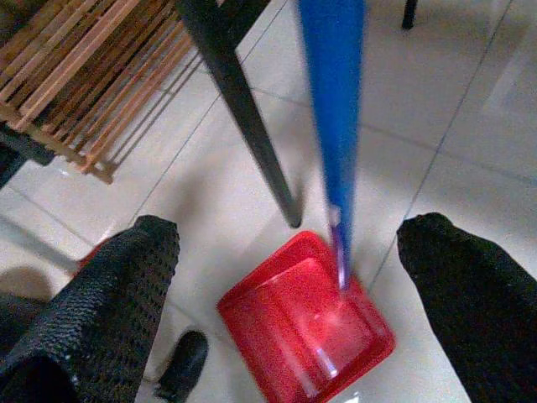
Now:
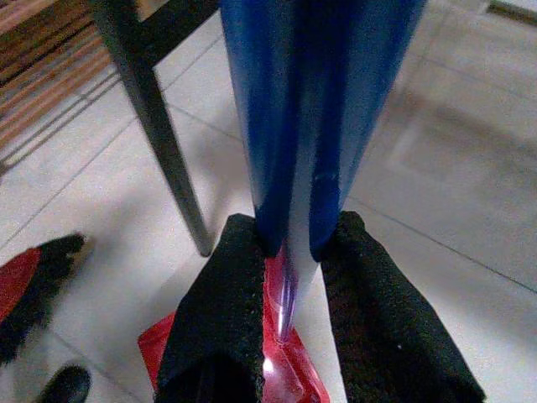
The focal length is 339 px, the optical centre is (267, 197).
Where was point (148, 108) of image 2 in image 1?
[231, 87]
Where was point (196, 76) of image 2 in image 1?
[265, 52]
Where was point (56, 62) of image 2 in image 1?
[140, 64]
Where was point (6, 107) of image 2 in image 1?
[107, 114]
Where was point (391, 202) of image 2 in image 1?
[492, 152]
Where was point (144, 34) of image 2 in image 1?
[221, 14]
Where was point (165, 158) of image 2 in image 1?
[251, 133]
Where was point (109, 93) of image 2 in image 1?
[188, 83]
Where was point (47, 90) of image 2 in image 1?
[137, 90]
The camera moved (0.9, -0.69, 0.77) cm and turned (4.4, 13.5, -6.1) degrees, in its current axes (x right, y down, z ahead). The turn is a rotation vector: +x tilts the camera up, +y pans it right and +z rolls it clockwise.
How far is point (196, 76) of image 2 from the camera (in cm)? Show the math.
In image 1: (265, 52)
Lens distortion: small
With the camera's turn undone = (265, 52) rotated by (-4.4, -13.5, 6.1) degrees = (199, 75)
Disparity in x = 199 - 196 = 3 px, too small to triangulate
Estimated depth ≈ 87.3 cm
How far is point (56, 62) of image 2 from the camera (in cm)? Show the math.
In image 1: (140, 64)
Lens distortion: small
With the camera's turn undone = (140, 64) rotated by (-4.4, -13.5, 6.1) degrees = (60, 61)
Disparity in x = 60 - 56 = 4 px, too small to triangulate
Estimated depth ≈ 84.2 cm
